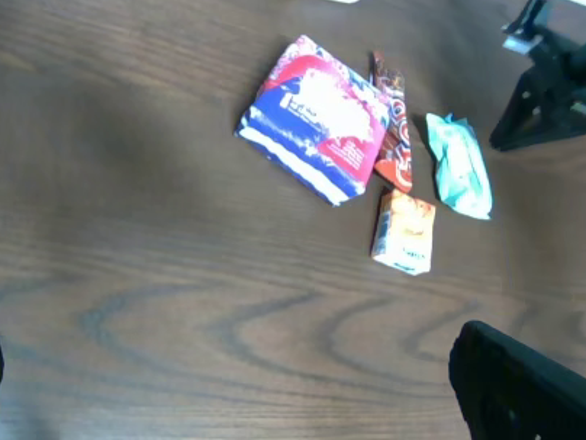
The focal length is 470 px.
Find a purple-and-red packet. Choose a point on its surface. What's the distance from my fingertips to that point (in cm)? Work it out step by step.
Where the fingertips would meet: pixel (219, 346), depth ≈ 9.5 cm
Purple-and-red packet: pixel (316, 118), depth ≈ 46.3 cm
Ahead = object depth − fingertip depth = 46.3 − 9.5 = 36.8 cm
Right of the fingertips ≈ 9.2 cm
Down from the fingertips ≈ -9.4 cm
Total distance = √(ahead² + right² + down²) = √(36.8² + 9.2² + (-9.4)²) = 39.1 cm
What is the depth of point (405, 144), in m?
0.528
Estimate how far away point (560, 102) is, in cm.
41.3
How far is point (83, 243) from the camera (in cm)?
38.9
